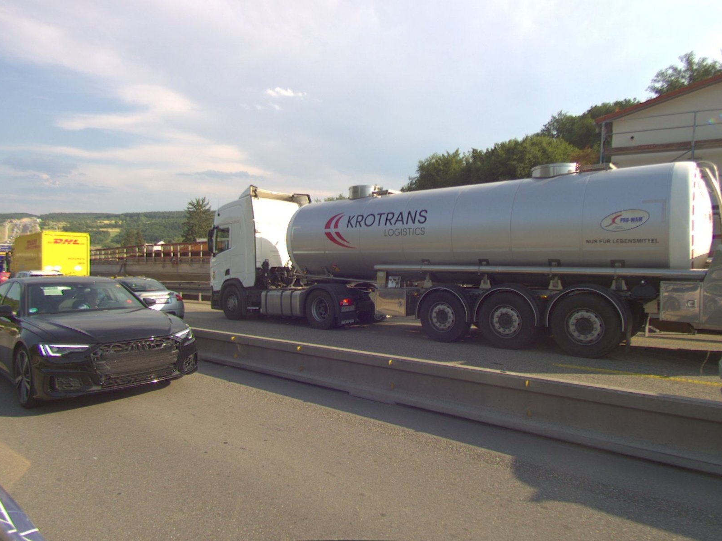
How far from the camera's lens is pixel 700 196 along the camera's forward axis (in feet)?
22.3

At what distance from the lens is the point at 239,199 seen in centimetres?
1370

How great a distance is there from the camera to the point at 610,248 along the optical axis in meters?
7.38

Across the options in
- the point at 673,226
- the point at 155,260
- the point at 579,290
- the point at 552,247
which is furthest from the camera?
the point at 155,260

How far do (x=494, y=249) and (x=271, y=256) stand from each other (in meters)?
7.36

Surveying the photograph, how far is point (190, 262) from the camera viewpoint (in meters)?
34.1

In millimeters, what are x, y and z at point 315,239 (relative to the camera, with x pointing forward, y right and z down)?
(11507, -1173, -774)

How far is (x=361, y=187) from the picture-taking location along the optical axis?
11302 mm

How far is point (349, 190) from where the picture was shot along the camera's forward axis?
1136 centimetres

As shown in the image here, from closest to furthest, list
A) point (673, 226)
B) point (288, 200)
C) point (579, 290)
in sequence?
point (673, 226)
point (579, 290)
point (288, 200)

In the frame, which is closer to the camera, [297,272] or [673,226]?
[673,226]

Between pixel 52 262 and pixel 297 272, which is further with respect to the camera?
pixel 52 262

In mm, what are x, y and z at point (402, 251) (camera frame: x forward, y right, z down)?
(9877, 894, -403)

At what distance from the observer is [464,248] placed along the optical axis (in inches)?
356

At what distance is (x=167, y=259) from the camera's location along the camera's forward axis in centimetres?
3602

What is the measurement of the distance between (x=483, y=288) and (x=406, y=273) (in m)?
1.84

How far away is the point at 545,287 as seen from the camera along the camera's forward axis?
9465mm

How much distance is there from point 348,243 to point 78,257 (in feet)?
80.2

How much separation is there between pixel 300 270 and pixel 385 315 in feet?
12.5

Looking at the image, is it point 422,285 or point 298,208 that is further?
point 298,208

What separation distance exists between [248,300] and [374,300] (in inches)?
178

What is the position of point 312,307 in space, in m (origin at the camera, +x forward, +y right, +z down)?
(11.33, -1.23, 0.90)

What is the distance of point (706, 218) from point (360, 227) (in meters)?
6.36
